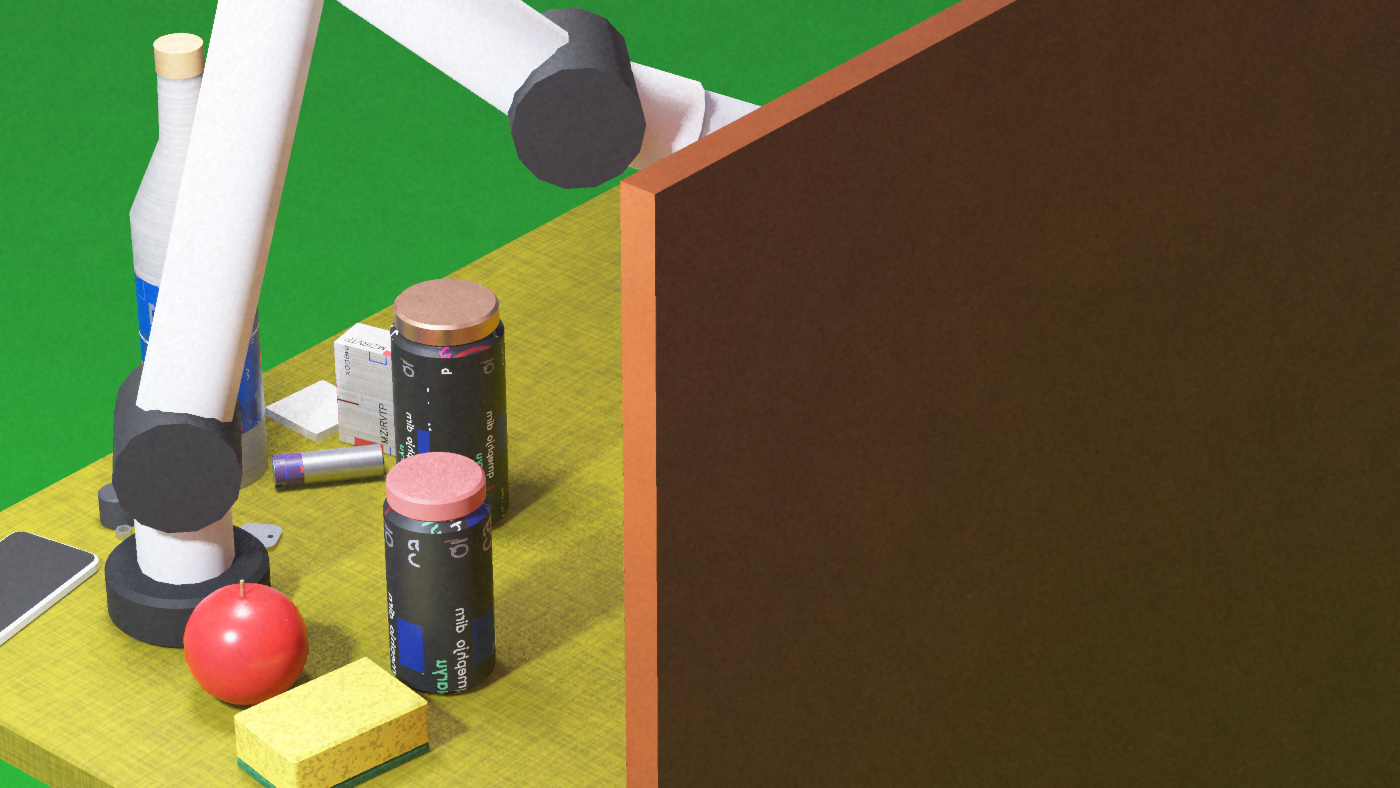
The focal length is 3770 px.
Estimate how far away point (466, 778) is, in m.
2.156
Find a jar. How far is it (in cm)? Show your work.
Position in the image: (452, 378)
Edge pixels: (393, 403), (505, 400)
Apparent span = sqrt((505 - 393)^2 + (403 - 400)^2) = 112 px
Physical span ≈ 6.9 cm
Depth = focal length * physical span / apparent span = 3770 * 6.9 / 112 = 232.3 cm
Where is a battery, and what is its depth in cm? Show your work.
Position in the image: (327, 465)
Edge pixels: (273, 471), (383, 459)
Apparent span = sqrt((383 - 273)^2 + (471 - 459)^2) = 111 px
Physical span ≈ 7.1 cm
Depth = focal length * physical span / apparent span = 3770 * 7.1 / 111 = 241.1 cm
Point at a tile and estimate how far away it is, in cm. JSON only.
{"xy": [308, 411], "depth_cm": 250.5}
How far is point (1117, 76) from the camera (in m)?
1.939
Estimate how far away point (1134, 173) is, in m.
1.986
